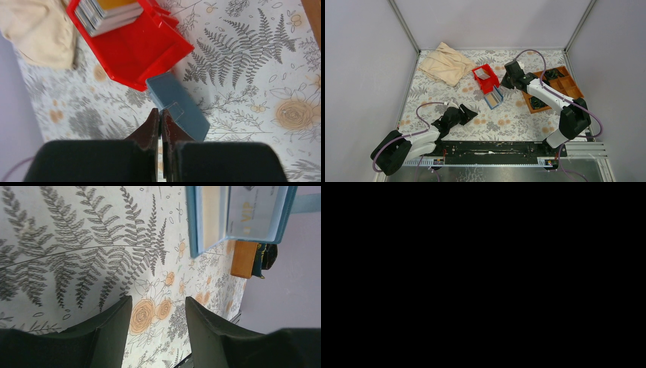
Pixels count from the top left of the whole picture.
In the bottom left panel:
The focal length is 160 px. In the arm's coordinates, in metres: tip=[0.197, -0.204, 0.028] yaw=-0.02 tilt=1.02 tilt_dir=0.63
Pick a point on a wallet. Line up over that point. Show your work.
Wallet: at (193, 224)
Going straight down, the gripper lands at: (140, 292)
Error right in the picture ≈ 0.091 m
Error up in the picture ≈ 0.065 m
Picture right, in the arm's axes = (cos(yaw), sin(yaw)) = (cos(-0.02), sin(-0.02)) = (1.000, -0.020)
Picture up, in the arm's axes = (-sin(yaw), cos(yaw)) = (0.020, 1.000)
Move = error right * picture right + error up * picture up = 0.091 * (1.000, -0.020) + 0.065 * (0.020, 1.000) = (0.092, 0.063) m
Target = tip + move = (0.197, -0.204) + (0.092, 0.063) = (0.289, -0.141) m
Length of the move = sqrt(0.092^2 + 0.063^2) = 0.112 m
Lined up before the move (within 0.02 m)? 0.112 >= 0.02, so no
